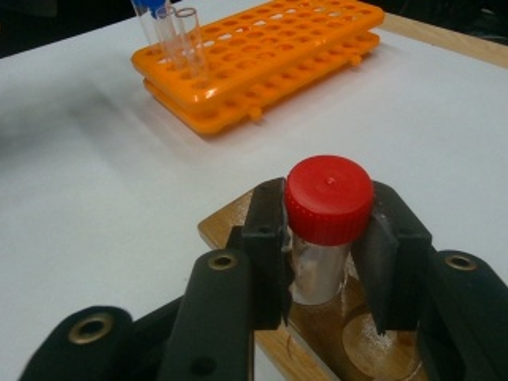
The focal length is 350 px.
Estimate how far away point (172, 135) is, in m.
0.316
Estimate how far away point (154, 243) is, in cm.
23.4
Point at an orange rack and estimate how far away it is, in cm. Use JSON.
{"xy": [283, 43], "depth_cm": 32.4}
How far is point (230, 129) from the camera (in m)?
0.317
